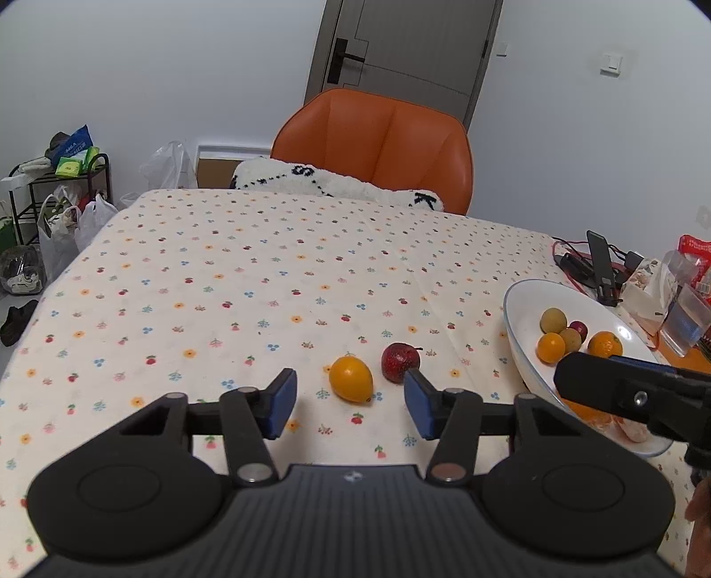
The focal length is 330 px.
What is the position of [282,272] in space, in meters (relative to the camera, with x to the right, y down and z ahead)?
(-0.061, -0.021, 0.281)

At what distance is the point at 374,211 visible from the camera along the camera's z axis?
0.45 meters

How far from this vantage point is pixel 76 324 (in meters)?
0.17

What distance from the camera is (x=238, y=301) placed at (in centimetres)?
23.8

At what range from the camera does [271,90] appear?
51.70 inches

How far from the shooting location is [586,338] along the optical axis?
0.915 ft

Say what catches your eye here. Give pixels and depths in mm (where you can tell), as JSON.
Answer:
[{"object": "small dark red fruit", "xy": [400, 363]}, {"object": "small yellow-orange fruit", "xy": [351, 379], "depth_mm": 182}, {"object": "orange chair", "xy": [378, 142], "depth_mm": 751}, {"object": "white fluffy cushion", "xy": [338, 185], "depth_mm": 691}, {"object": "plate", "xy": [525, 320], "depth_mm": 267}]

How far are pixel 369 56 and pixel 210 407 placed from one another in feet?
5.52

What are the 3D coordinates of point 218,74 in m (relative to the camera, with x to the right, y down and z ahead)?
(-0.629, -1.041, 1.194)

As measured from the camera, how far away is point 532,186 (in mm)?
1191

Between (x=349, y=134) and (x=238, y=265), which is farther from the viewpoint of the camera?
(x=349, y=134)

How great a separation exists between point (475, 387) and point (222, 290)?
0.20m

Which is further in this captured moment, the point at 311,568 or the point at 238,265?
the point at 238,265

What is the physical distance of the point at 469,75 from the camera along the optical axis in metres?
1.40

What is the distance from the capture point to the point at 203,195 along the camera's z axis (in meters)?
0.39

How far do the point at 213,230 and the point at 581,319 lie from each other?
397 mm

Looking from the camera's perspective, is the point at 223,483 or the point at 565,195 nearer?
the point at 223,483

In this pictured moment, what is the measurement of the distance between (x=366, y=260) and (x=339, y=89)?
2.136ft
